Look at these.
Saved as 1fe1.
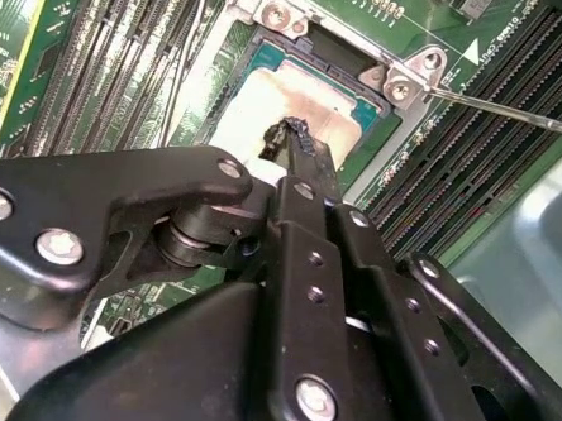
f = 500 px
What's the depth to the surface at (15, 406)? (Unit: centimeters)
5.7
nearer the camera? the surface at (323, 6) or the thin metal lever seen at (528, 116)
thin metal lever seen at (528, 116)
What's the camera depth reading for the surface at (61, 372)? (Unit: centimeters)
6.0
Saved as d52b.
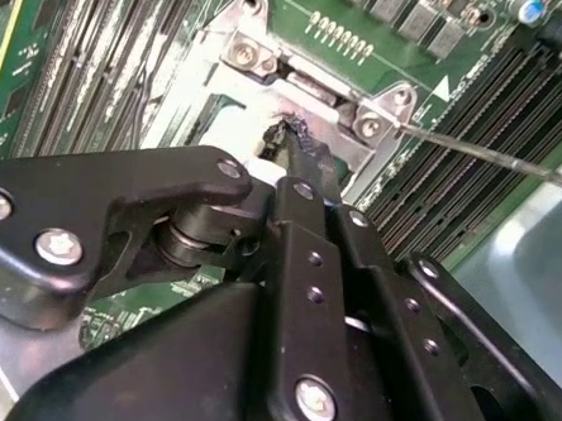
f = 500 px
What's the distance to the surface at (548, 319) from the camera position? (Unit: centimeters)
16.2
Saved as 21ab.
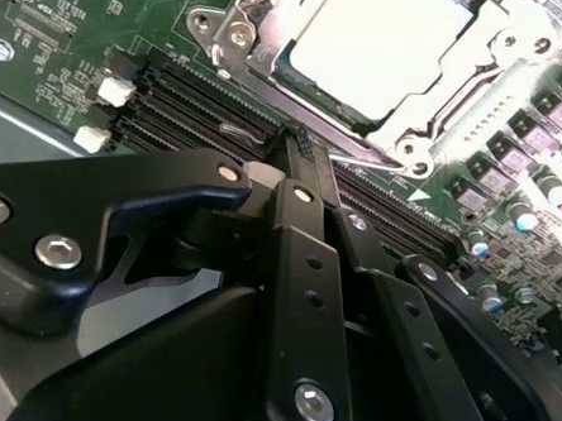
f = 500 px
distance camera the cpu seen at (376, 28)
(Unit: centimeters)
15.3
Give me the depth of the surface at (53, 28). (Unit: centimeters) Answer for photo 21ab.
16.2
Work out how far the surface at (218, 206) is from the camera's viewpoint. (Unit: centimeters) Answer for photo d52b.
11.1
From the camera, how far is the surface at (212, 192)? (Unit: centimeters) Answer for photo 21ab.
10.7
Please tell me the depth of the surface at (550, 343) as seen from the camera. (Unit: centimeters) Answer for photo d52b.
15.8
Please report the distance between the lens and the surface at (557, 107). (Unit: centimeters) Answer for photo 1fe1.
17.0
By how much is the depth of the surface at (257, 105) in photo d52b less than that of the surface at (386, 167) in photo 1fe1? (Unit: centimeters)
2.4
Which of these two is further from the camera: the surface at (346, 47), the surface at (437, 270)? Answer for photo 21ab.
surface at (346, 47)
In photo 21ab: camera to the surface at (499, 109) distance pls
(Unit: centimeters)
17.6
